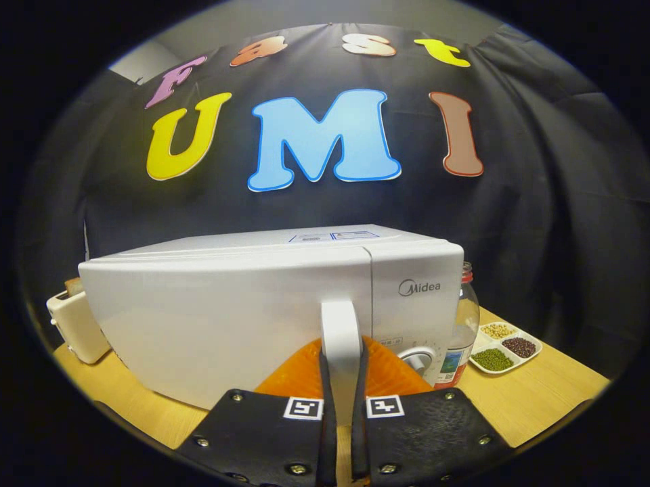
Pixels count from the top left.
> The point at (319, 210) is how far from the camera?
Roughly 0.47 m.
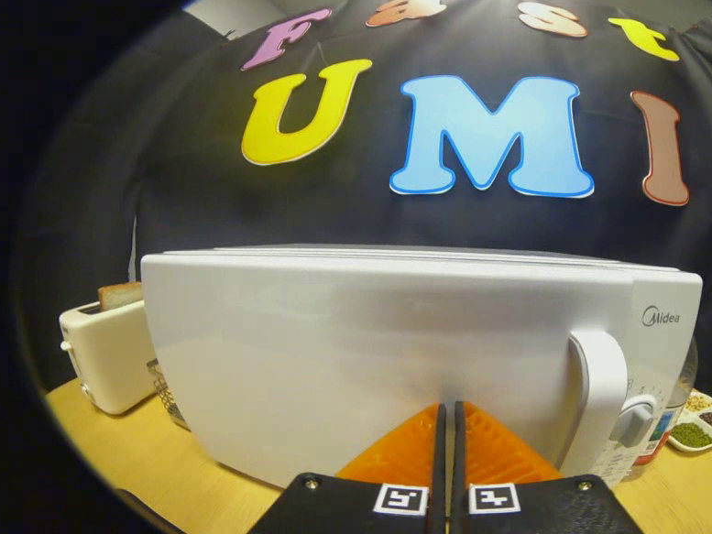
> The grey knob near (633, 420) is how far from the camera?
Roughly 0.10 m.
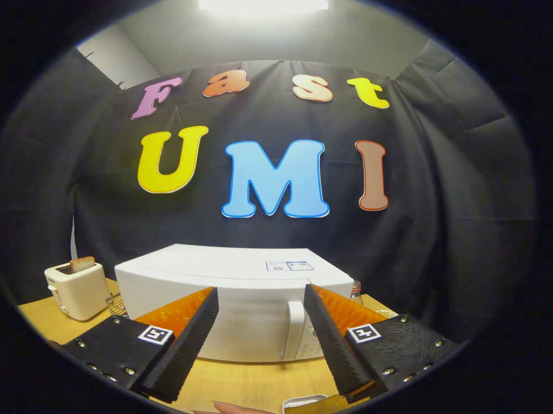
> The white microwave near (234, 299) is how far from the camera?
Roughly 0.22 m.
